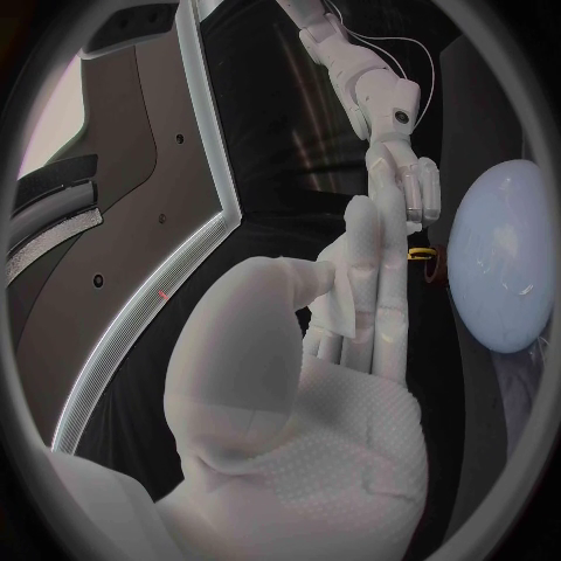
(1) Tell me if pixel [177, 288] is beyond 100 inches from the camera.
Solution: No
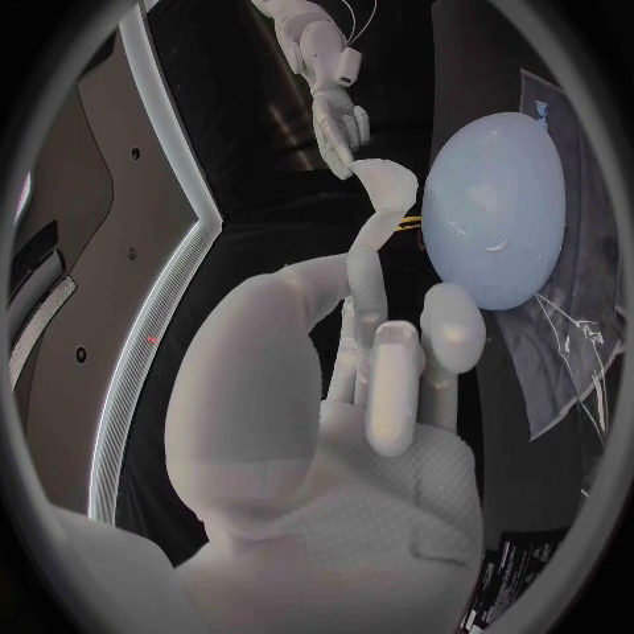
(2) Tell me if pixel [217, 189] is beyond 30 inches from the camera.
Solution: Yes
